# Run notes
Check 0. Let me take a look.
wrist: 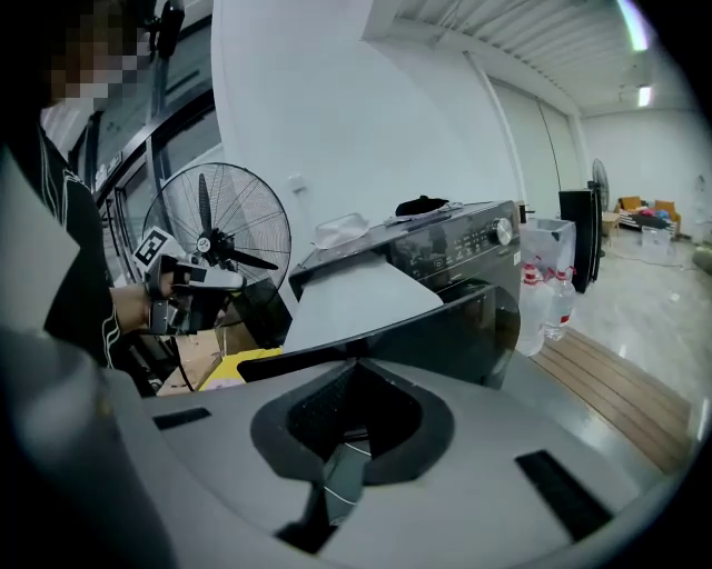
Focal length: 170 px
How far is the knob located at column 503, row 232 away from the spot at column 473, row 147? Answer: Roughly 1.334 metres.
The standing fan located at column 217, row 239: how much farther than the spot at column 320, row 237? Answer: Roughly 0.111 metres.
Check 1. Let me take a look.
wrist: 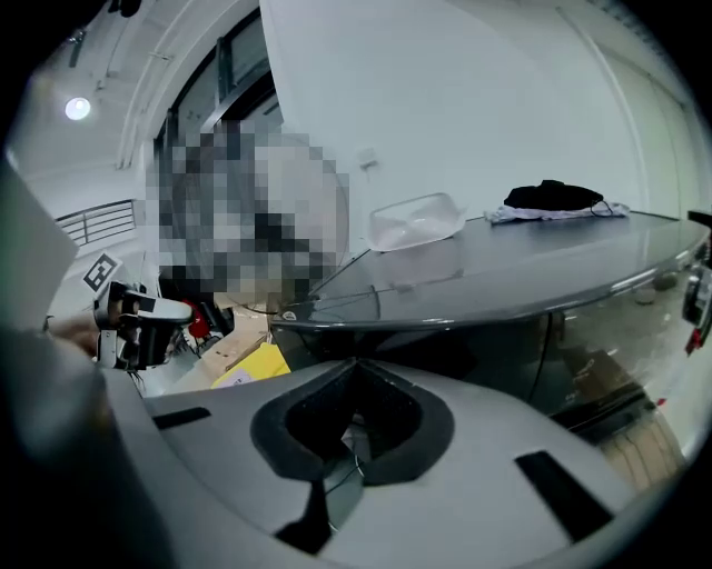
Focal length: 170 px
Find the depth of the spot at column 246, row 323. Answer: Roughly 1.099 metres.
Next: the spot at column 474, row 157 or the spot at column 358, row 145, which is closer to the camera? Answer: The spot at column 474, row 157.
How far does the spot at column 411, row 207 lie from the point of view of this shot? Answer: Roughly 0.277 metres.
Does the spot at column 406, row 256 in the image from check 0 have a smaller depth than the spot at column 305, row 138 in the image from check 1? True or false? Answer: True.
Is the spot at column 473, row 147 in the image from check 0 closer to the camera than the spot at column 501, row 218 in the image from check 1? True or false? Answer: False.
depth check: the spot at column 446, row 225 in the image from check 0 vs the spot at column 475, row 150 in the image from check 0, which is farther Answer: The spot at column 475, row 150 in the image from check 0.
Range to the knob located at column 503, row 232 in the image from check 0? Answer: Roughly 0.320 metres.
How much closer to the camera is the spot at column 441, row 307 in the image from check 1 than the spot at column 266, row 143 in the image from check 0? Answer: 0.696 metres.
